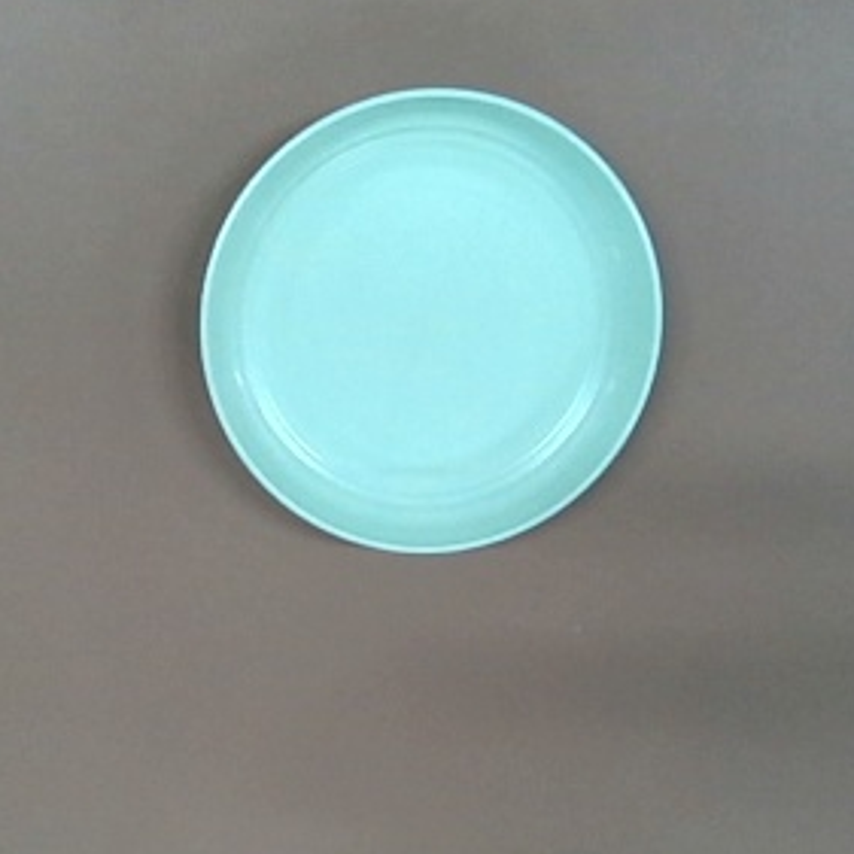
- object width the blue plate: 197 millimetres.
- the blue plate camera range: 527 millimetres.
